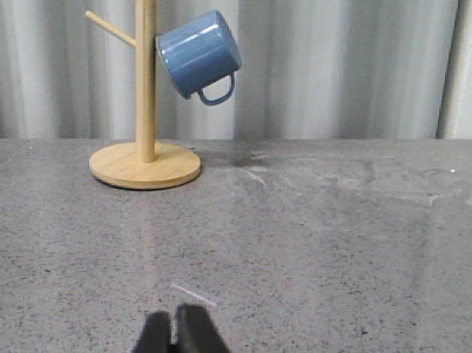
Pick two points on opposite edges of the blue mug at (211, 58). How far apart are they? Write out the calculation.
True span ≈ 7.3 cm
Opposite edges: (170, 78), (236, 47)
Span in pixels = √((236 - 170)² + (78 - 47)²) = 73 px
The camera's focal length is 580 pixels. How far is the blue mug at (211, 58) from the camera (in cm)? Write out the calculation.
Depth = focal length · true span / span in pixels = 580 · 7.3 / 73 = 58.0 cm
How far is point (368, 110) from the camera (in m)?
0.786
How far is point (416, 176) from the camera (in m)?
0.633
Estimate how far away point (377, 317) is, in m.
0.388
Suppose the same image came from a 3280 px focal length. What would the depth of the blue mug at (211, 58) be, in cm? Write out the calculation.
Depth = focal length · true span / span in pixels = 3280 · 7.3 / 73 = 328.0 cm
